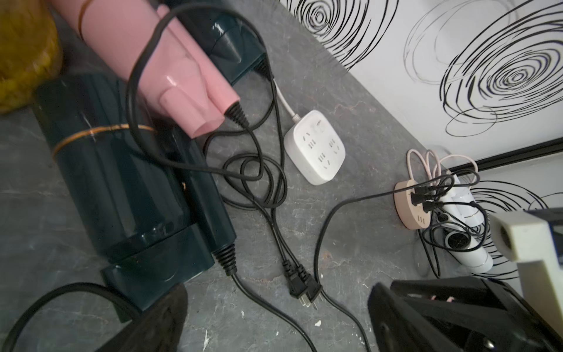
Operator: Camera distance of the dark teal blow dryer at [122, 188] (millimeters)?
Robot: 133
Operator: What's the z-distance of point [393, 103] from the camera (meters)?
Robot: 0.603
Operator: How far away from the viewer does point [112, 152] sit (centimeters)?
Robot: 13.3
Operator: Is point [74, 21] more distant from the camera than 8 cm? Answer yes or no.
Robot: Yes.
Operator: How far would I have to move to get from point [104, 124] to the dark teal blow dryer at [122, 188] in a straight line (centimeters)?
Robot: 4.2
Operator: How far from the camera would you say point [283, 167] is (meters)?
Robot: 0.295
